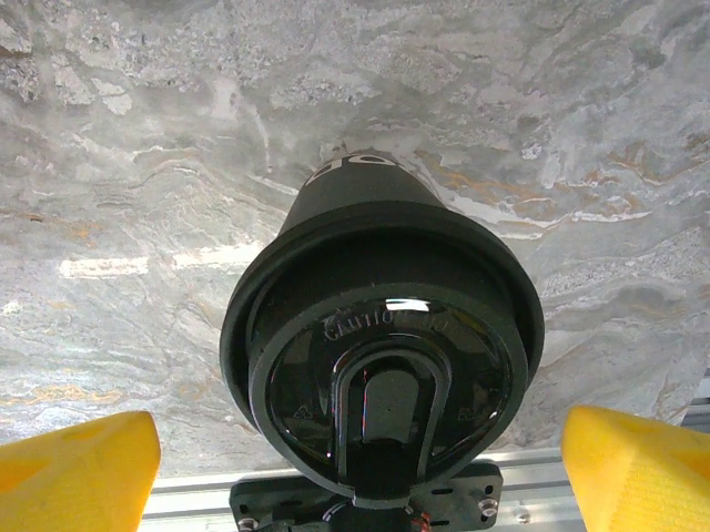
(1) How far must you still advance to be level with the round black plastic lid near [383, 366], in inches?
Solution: 0.3 inches.
